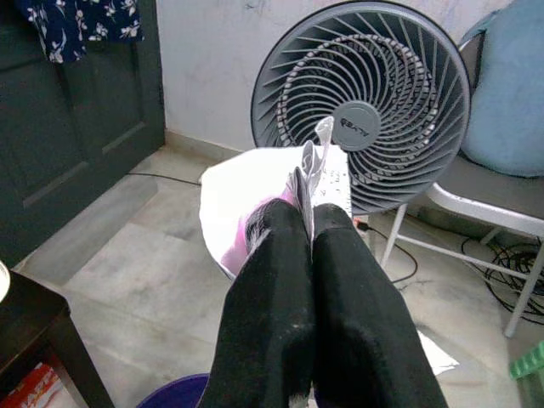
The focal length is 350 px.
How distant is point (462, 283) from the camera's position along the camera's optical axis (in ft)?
3.61

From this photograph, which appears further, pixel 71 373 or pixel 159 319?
pixel 159 319

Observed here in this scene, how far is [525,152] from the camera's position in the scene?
0.90m

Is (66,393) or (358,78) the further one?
(66,393)

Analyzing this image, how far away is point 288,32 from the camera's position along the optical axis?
39.2 cm

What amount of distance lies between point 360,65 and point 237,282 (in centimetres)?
39.6

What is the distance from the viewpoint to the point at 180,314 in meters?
0.91

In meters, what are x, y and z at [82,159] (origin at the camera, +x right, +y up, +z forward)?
(-0.585, 0.135, 1.072)

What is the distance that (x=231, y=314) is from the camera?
6.2 cm

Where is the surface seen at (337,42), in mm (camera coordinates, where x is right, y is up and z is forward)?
(76, 183, 391)

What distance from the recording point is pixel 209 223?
4.63 inches

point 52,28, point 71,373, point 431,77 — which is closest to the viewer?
point 431,77

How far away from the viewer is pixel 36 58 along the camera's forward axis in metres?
0.85

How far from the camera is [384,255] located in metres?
1.01

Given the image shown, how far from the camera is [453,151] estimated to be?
424mm

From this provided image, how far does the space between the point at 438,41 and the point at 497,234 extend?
1096mm

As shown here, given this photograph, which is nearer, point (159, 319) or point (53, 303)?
point (53, 303)

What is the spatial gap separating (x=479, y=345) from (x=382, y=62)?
893 millimetres

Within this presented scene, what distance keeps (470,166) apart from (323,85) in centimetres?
71.9

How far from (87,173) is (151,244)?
31.6 centimetres

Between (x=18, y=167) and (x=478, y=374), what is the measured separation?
50.89 inches

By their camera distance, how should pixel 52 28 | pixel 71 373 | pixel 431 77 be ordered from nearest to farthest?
pixel 431 77, pixel 71 373, pixel 52 28

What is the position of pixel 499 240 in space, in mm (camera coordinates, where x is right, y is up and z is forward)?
(821, -135, 1235)
